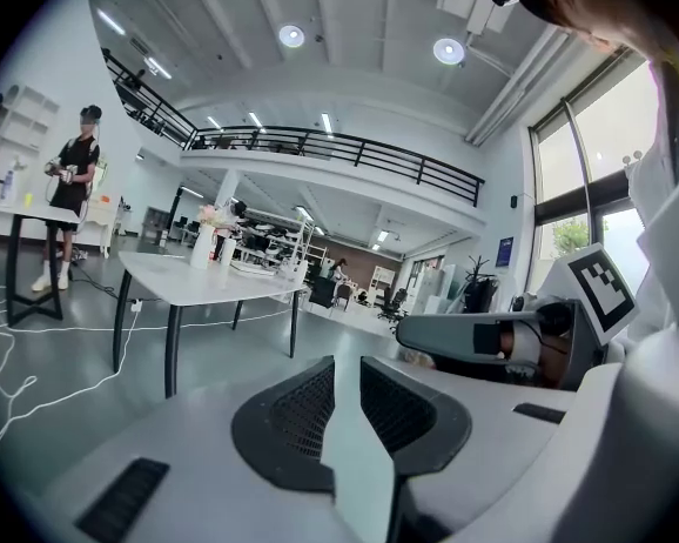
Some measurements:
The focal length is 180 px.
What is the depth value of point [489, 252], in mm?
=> Around 2473 mm.
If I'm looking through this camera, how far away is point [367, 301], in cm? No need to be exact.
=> 665 cm from the camera.
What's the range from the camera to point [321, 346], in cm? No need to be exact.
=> Its depth is about 214 cm.
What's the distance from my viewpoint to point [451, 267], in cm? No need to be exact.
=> It's 306 cm away.
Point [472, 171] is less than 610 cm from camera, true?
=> yes
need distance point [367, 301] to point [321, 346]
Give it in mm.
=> Somewhere around 4689 mm.
